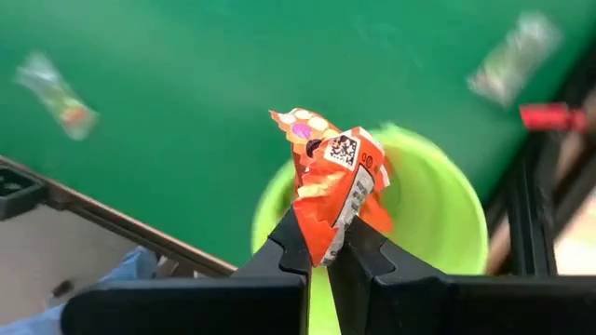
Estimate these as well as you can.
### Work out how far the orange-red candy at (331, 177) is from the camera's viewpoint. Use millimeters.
77mm.

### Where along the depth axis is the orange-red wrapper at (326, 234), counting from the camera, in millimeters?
75mm.

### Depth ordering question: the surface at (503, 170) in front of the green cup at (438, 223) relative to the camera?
No.

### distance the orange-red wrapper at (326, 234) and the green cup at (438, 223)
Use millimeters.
195mm.

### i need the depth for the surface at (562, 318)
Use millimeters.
37mm.

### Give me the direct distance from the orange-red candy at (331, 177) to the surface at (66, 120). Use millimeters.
328mm.

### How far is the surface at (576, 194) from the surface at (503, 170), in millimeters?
65mm.

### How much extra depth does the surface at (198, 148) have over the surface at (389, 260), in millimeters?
237mm.

